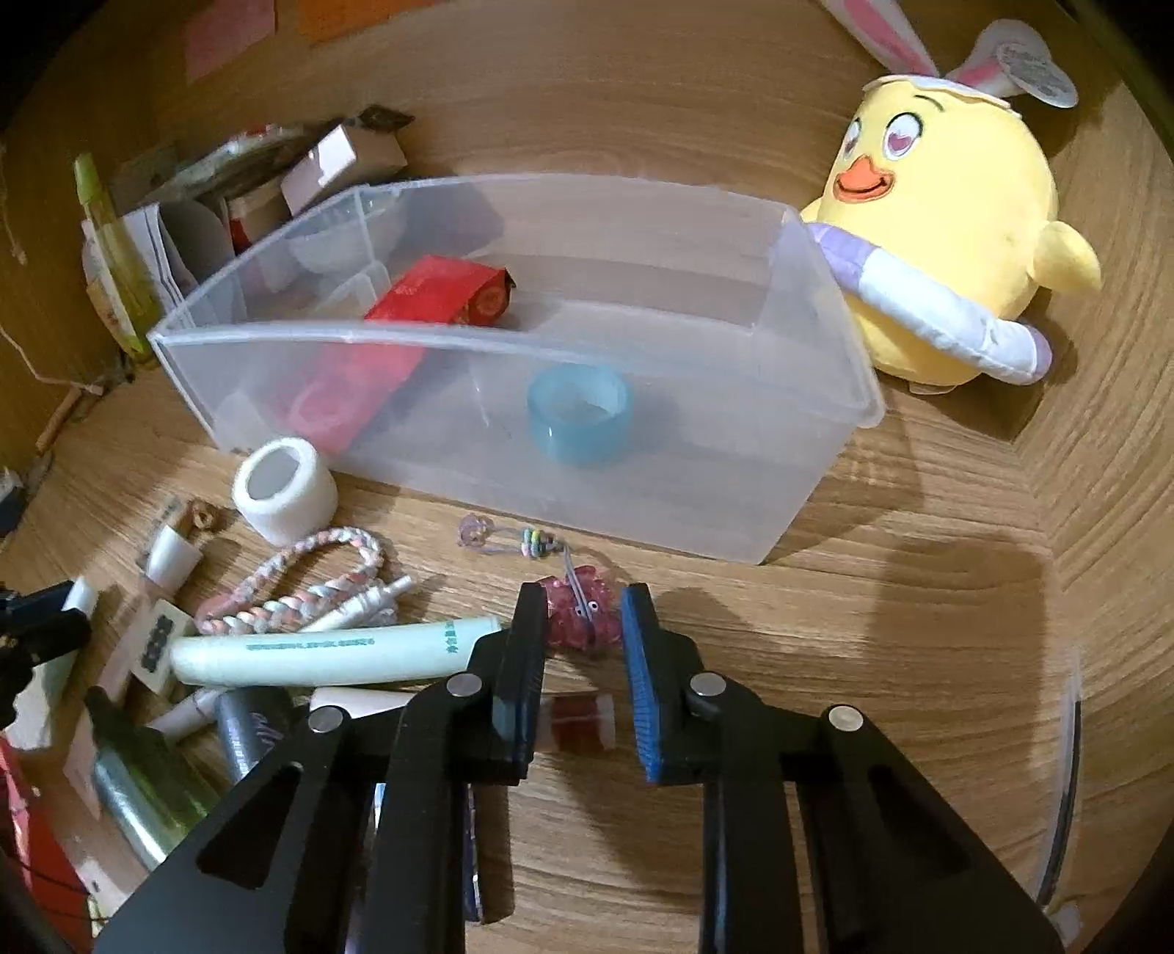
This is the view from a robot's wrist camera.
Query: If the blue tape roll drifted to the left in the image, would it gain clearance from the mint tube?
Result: No.
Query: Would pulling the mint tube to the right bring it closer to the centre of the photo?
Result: Yes.
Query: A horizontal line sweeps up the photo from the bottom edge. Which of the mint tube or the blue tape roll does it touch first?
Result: The mint tube.
